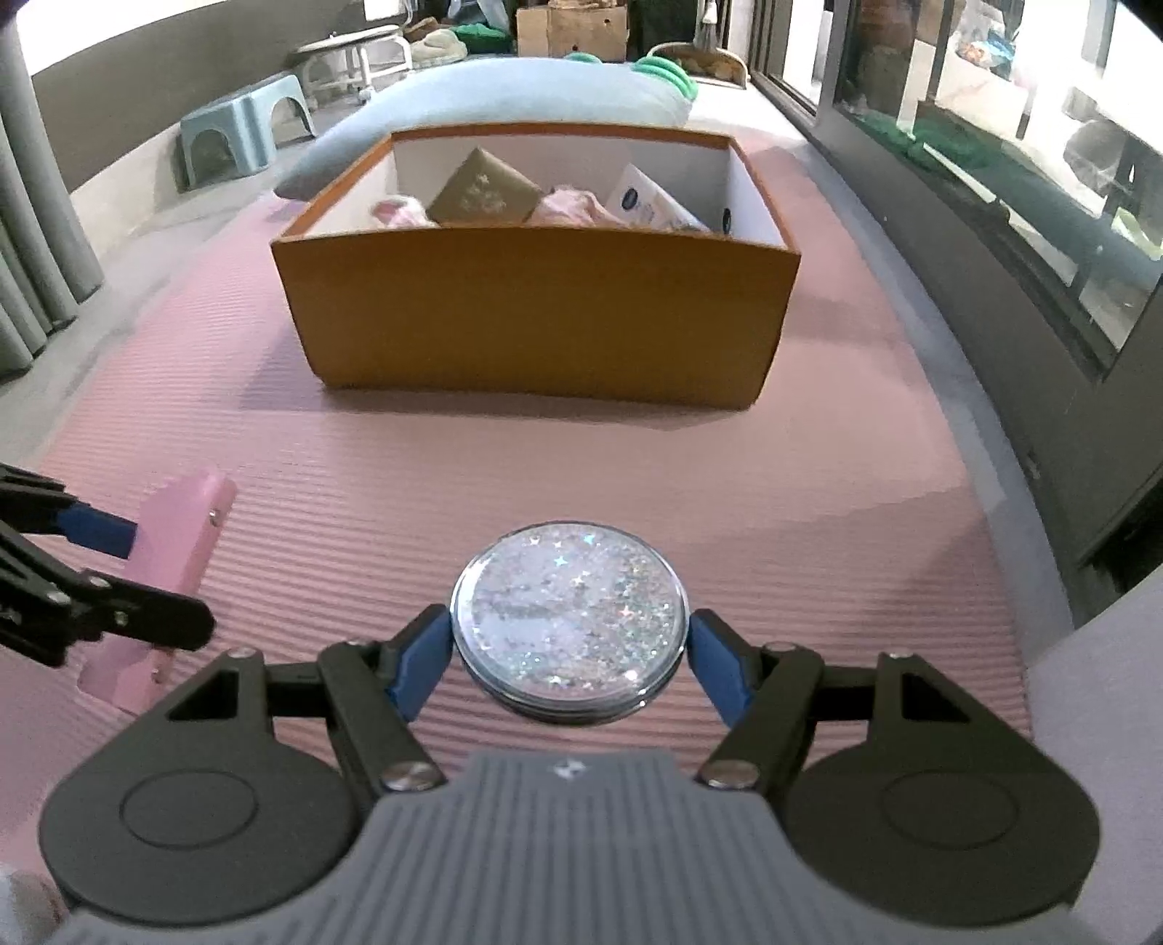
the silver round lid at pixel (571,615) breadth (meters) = 0.054
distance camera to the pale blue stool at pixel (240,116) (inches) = 22.5
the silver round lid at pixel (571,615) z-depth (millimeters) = 116
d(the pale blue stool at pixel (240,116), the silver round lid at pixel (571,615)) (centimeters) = 93.8
